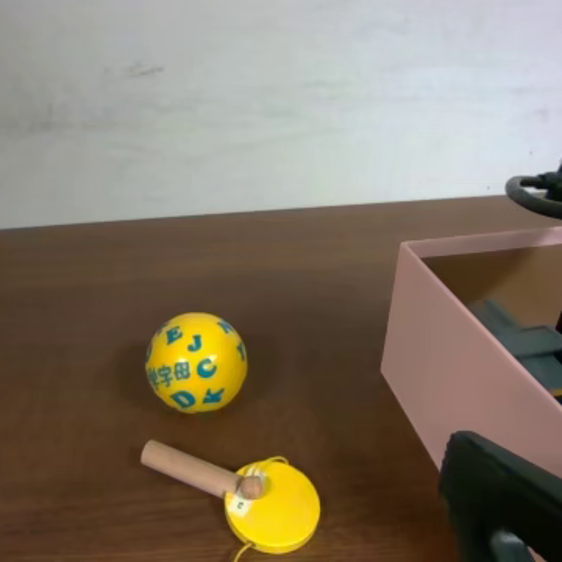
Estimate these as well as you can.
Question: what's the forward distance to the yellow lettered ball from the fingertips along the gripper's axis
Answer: 7.7 inches.

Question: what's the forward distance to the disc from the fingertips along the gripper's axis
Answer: 4.1 inches.

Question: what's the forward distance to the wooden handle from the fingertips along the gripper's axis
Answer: 5.6 inches.

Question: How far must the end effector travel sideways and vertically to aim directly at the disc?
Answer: 1.3 inches right, then 5.9 inches down.

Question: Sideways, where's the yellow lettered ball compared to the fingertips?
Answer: 0.3 inches left.

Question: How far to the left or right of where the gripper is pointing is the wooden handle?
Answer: 0.9 inches left.

